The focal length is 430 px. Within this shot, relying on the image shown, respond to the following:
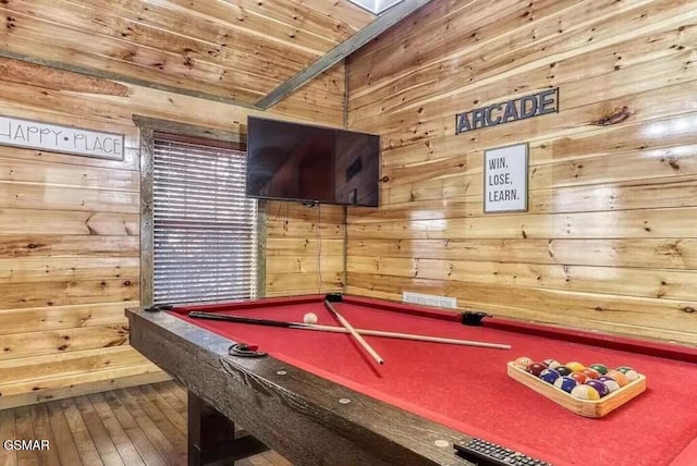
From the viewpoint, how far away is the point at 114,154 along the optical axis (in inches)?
128

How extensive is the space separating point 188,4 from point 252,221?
1.77 m

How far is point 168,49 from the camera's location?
129 inches

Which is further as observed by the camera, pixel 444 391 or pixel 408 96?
pixel 408 96

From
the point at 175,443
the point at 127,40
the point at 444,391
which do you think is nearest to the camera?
the point at 444,391

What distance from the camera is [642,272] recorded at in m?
2.40

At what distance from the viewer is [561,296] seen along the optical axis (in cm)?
275

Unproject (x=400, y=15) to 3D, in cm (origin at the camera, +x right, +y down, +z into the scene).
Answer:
(40, -168, 336)

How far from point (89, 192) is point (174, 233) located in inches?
26.6

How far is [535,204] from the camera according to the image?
2.88 metres

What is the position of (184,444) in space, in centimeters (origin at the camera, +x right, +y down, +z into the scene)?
(-87, 113, 231)

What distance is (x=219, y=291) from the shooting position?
148 inches

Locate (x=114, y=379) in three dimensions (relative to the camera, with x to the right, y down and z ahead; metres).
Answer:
(-1.74, 1.09, 3.22)

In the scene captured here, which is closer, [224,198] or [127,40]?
[127,40]

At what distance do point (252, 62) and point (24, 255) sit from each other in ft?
7.28

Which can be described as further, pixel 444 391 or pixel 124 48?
pixel 124 48

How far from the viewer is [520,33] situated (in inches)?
118

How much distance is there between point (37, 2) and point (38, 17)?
0.33 feet

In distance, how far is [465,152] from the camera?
332cm

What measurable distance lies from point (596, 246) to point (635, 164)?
50 cm

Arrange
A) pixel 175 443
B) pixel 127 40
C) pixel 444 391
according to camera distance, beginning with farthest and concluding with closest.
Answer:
pixel 127 40 > pixel 175 443 > pixel 444 391

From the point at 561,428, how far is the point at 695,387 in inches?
21.1

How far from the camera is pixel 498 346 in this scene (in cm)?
149
